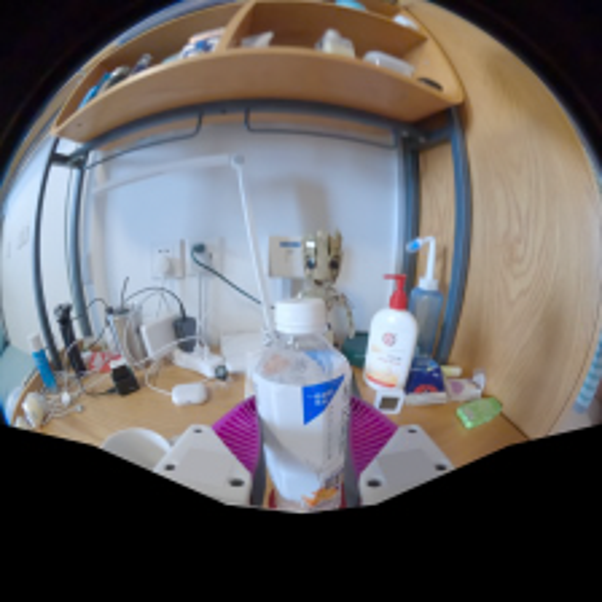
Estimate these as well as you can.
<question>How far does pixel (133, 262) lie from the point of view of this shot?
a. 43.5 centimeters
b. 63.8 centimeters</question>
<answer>a</answer>
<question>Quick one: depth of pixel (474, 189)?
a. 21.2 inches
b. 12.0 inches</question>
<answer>b</answer>
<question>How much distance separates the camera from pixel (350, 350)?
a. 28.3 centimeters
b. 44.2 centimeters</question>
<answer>b</answer>
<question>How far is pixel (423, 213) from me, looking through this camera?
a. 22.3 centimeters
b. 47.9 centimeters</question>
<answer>b</answer>
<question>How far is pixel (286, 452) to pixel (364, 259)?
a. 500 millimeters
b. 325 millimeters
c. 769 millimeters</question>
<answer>a</answer>
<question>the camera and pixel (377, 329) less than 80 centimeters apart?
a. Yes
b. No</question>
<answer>a</answer>
